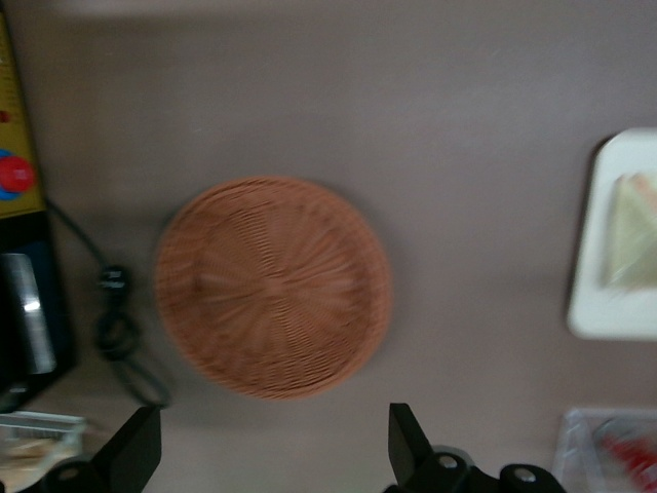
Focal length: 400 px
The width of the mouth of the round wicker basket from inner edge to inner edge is 278 mm.
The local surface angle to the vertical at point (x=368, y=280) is 40°.
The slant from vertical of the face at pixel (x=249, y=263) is 89°.
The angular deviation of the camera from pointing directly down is 14°.
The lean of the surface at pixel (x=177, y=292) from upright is 37°.
